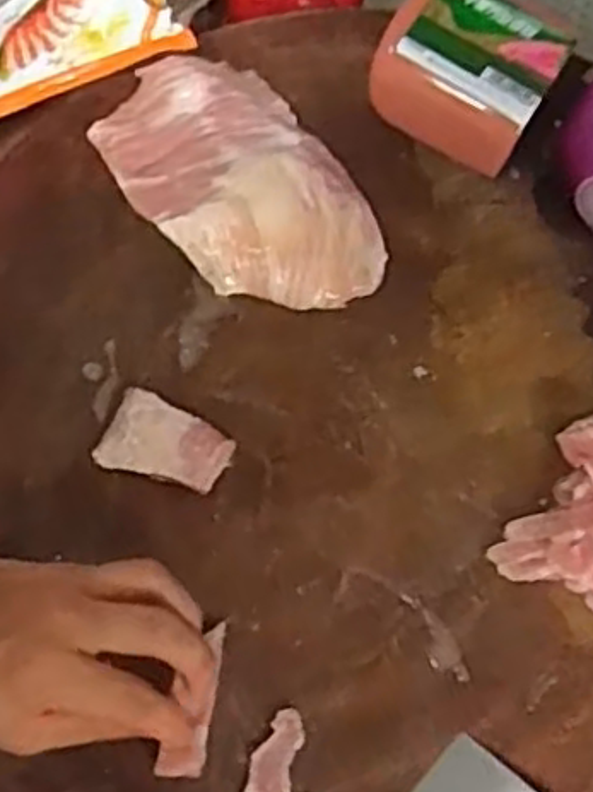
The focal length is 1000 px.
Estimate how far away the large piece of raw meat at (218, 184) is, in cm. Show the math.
Opposite edges: (140, 69), (362, 298)
Real span: about 16.4 cm
Apparent span = sqrt((362 - 140)^2 + (298 - 69)^2) = 319 px
Distance = focal length * real span / apparent span = 1000 * 16.4 / 319 = 51.4 cm
